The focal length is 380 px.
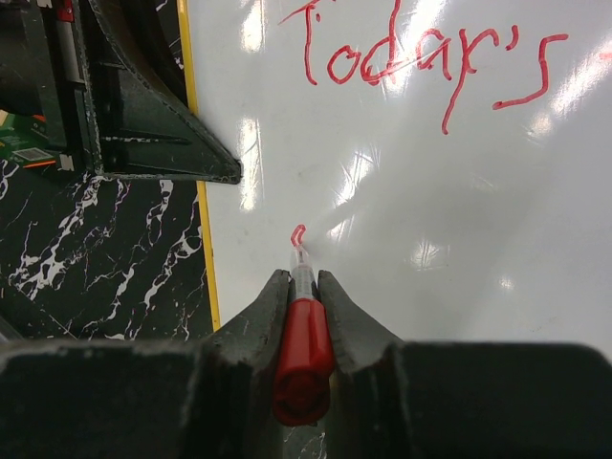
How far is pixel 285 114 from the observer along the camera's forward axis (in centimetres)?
22.1

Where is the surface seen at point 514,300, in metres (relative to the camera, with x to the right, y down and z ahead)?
(0.116, 0.038, 0.210)

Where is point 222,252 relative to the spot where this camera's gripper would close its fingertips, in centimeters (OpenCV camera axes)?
(-5.9, -0.6, 11.2)

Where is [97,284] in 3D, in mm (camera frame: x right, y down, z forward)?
(-215, 51, 375)

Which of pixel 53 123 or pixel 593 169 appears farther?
pixel 53 123

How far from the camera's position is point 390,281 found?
0.229 m

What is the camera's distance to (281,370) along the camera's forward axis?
3.10 inches

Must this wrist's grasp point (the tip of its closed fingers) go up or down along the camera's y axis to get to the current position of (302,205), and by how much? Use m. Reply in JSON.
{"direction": "up", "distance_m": 0.037}

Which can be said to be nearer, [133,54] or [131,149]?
[133,54]

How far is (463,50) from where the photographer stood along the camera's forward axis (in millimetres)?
183

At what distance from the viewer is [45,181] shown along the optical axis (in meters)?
0.434

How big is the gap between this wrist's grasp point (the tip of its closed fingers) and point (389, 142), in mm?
102

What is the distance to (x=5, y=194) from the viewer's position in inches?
17.42

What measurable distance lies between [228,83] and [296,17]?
0.056 metres

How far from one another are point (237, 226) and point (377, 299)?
10.3 cm

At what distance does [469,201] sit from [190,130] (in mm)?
166

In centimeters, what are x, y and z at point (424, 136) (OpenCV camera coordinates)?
(6.1, -5.2, 20.1)

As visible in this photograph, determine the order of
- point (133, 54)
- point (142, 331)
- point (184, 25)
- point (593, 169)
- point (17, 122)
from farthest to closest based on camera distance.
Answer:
point (17, 122)
point (142, 331)
point (184, 25)
point (133, 54)
point (593, 169)

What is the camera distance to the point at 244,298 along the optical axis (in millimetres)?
266

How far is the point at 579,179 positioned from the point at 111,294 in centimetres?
38.7

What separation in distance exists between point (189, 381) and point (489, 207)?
199 mm

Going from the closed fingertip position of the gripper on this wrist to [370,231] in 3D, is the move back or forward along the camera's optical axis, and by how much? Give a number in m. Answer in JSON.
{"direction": "forward", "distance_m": 0.076}

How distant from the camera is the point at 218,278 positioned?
268 mm

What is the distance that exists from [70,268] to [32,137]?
0.482 feet

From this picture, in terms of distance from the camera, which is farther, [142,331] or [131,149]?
[142,331]

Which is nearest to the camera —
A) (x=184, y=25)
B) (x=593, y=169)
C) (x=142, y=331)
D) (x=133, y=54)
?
(x=593, y=169)

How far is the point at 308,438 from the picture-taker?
28.6cm
